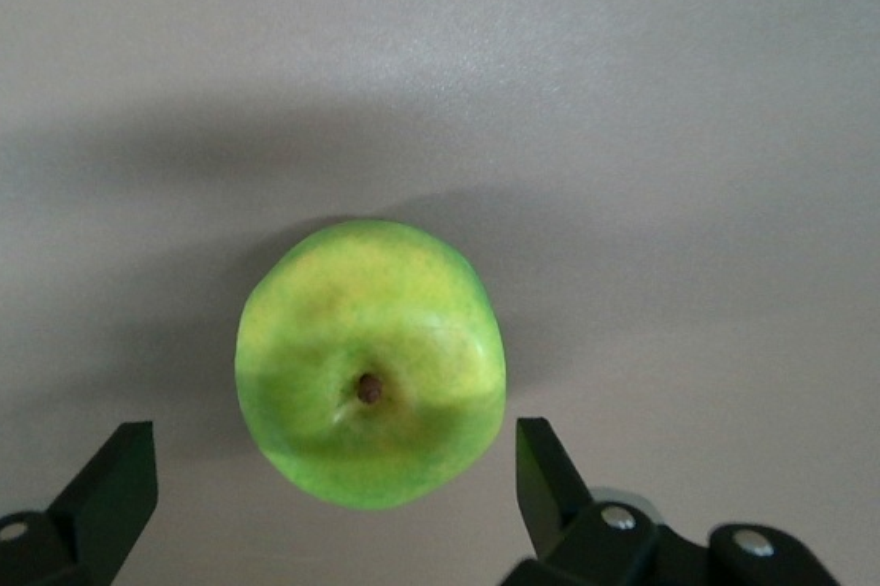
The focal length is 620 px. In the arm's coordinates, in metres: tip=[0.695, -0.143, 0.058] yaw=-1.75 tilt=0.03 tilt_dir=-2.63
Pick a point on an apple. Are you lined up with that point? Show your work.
Apple: at (370, 365)
Going straight down, the gripper lands at: (335, 431)
Error right in the picture ≈ 0.009 m
Error up in the picture ≈ 0.018 m
Picture right, in the arm's axes = (cos(yaw), sin(yaw)) = (cos(-1.75), sin(-1.75)) = (-0.178, -0.984)
Picture up, in the arm's axes = (-sin(yaw), cos(yaw)) = (0.984, -0.178)
Move = error right · picture right + error up · picture up = 0.009 · (-0.178, -0.984) + 0.018 · (0.984, -0.178) = (0.016, -0.012) m
Target = tip + move = (0.695, -0.143) + (0.016, -0.012) = (0.711, -0.155) m
Length of the move = √(0.016² + (-0.012)²) = 0.02000 m
Lined up (within 0.02 m)? 0.02000 ≥ 0.02, so no
